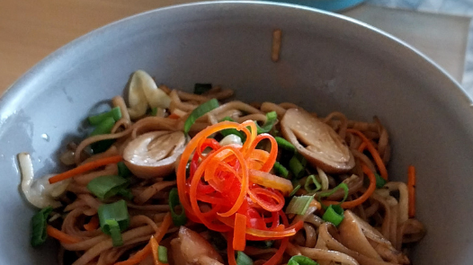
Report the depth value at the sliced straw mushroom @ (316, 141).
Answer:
Looks like 0.393 metres.
